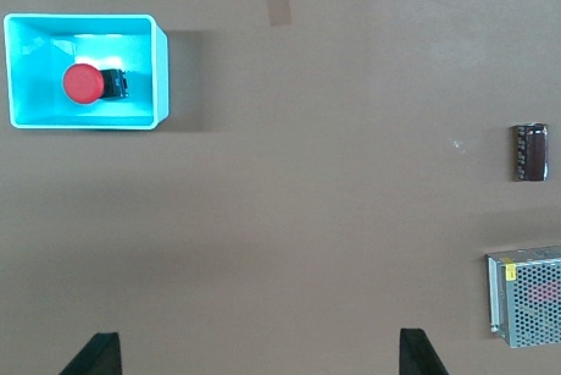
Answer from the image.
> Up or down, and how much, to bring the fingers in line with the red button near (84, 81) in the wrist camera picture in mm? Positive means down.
-114
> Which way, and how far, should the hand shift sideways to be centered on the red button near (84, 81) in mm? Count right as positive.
-186
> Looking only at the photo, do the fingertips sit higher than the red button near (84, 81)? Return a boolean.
False
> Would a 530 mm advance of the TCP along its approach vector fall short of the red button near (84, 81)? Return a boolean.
False
